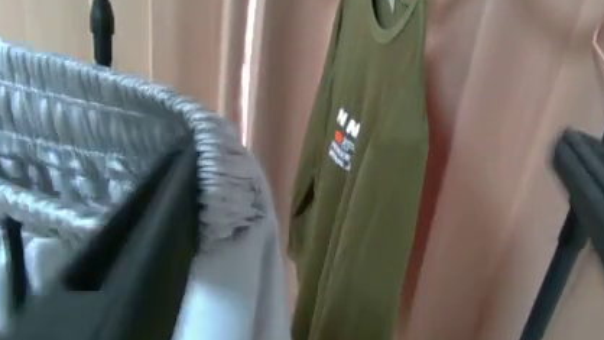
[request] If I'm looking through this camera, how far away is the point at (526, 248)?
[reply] Close to 672 millimeters.
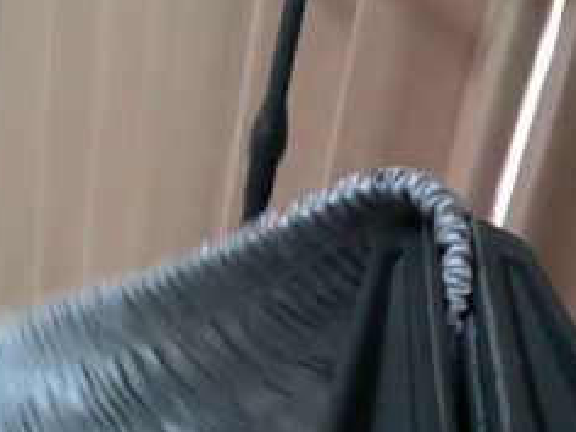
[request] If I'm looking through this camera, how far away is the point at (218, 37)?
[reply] Close to 1055 millimeters.
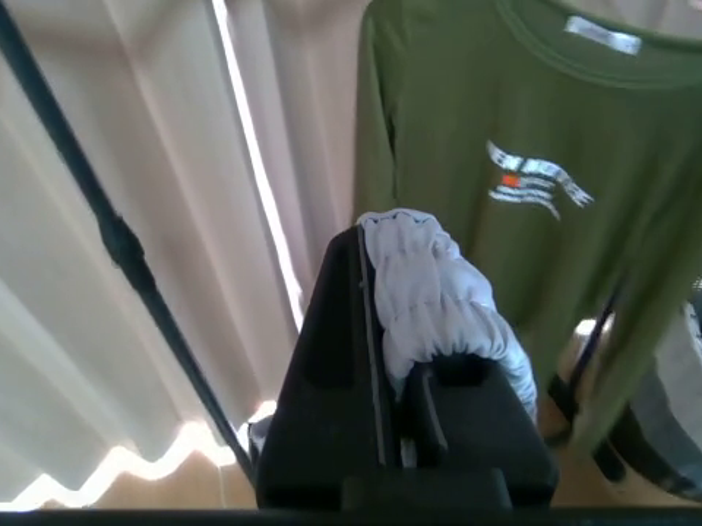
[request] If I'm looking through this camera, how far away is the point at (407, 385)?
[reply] Close to 88 millimeters.
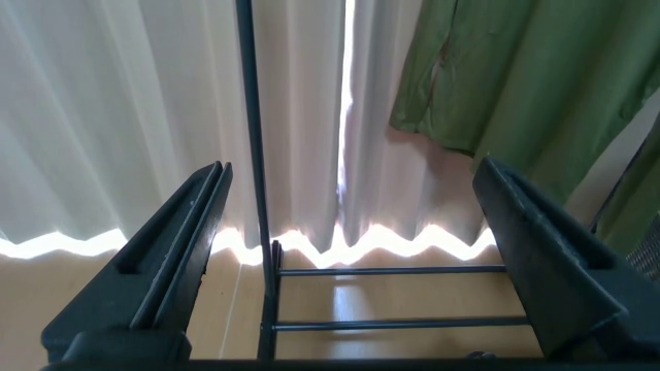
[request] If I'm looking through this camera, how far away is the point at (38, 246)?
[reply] Close to 1029 millimeters.
